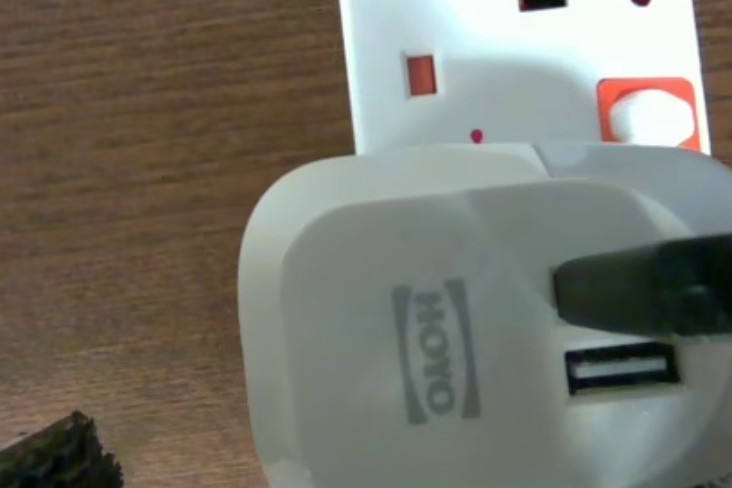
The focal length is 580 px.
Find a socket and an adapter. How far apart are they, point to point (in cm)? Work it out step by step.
Socket: pixel (508, 42), depth ≈ 10.9 cm
Adapter: pixel (427, 277), depth ≈ 7.2 cm
Offset across the image ≈ 4.5 cm
Depth offset = 10.9 − 7.2 = 3.7 cm
Straight-line distance = √(offset across the image² + depth offset²) = √(4.5² + 3.7²) = 5.8 cm
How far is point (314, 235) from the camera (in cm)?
7.3
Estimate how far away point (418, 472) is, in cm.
7.1
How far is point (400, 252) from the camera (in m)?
0.073
